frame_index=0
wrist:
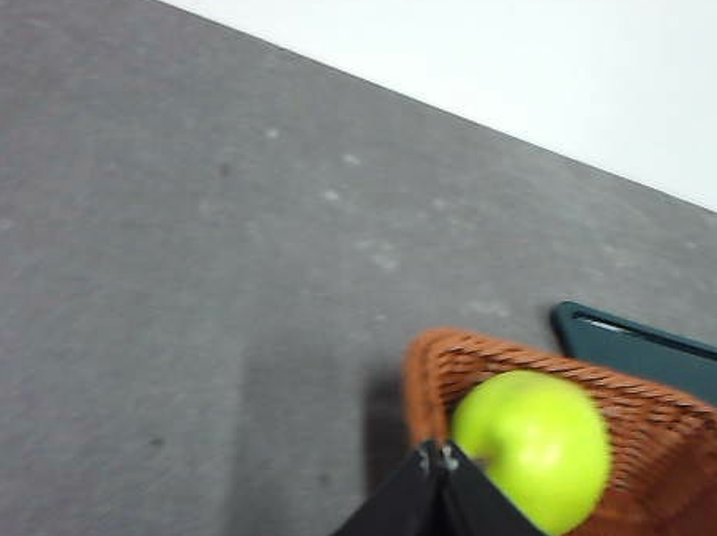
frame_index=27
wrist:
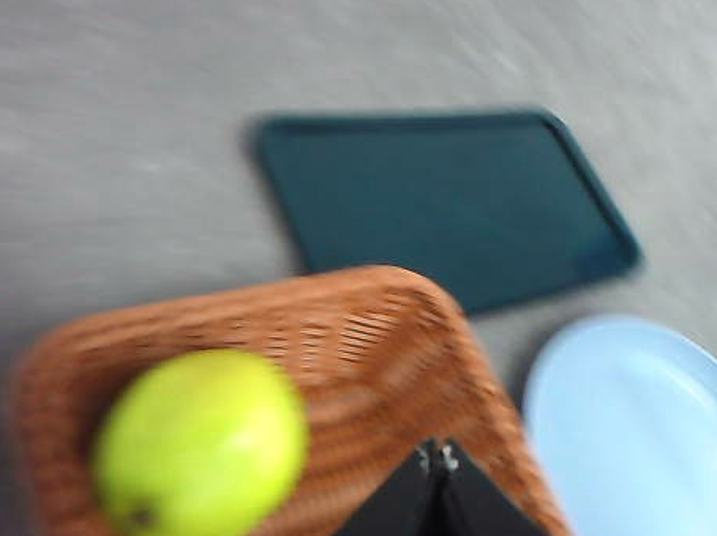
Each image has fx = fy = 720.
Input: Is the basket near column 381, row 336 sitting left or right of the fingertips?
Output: Left.
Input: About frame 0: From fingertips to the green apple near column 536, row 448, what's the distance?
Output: 16.3 cm.
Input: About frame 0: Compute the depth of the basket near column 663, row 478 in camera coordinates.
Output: 39.0 cm.
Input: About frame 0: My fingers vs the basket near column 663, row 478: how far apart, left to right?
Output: Right by 12.1 cm.
